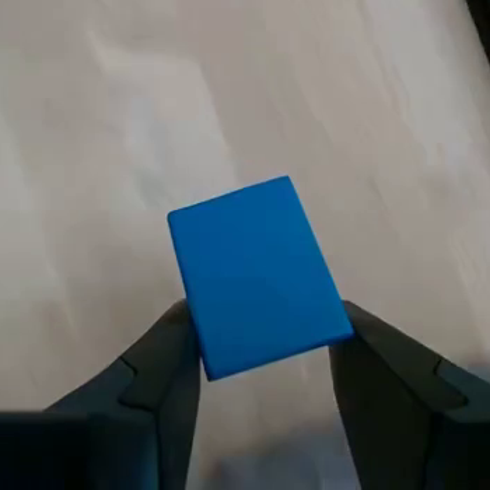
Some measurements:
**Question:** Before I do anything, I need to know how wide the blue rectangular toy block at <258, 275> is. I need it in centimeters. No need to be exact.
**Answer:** 3cm.

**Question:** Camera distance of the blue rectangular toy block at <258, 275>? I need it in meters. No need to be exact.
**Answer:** 0.09m.

